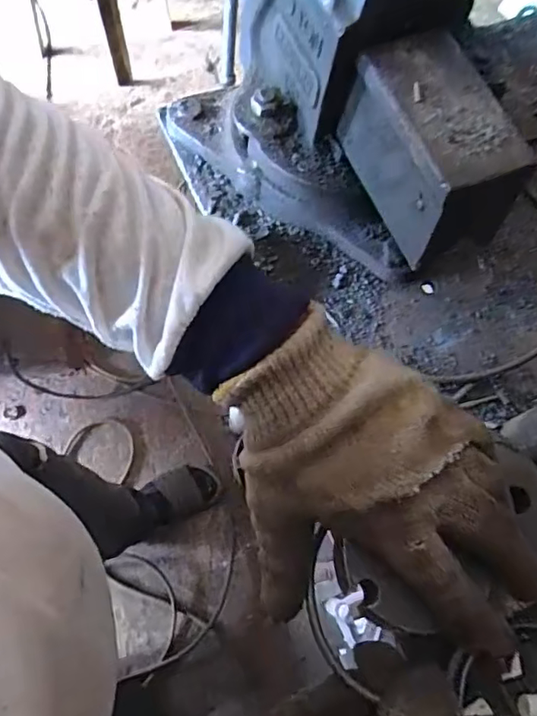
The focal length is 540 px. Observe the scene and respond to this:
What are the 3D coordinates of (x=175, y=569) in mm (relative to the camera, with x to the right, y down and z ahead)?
(-198, 448, 1148)

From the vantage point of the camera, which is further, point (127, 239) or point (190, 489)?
point (190, 489)

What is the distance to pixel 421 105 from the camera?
30.2 cm

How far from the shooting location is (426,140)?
11.56 inches

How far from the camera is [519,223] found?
445 millimetres

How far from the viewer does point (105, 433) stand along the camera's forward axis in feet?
4.07

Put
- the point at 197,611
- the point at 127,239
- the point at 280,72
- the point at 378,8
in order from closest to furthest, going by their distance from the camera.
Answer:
the point at 127,239 < the point at 378,8 < the point at 280,72 < the point at 197,611

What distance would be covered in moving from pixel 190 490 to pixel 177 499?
34 millimetres

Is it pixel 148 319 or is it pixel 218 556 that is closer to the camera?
pixel 148 319

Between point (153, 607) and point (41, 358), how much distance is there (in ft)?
1.92

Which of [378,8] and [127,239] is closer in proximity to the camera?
[127,239]

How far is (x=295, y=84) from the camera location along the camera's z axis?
1.196 feet

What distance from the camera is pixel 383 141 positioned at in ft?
1.07

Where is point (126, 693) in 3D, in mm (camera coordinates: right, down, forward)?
(-276, 651, 1053)

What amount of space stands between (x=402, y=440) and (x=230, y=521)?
0.97m

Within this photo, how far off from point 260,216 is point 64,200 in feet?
0.69

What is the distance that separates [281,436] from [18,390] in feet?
3.73

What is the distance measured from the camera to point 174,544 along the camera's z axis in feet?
3.79

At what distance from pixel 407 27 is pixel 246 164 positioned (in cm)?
14.4

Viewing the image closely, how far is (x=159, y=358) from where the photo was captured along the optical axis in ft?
0.84

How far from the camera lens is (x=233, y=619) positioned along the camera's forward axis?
111.7 cm

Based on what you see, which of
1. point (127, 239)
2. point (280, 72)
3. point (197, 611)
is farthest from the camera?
point (197, 611)

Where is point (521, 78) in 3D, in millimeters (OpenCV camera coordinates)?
(236, -261, 497)
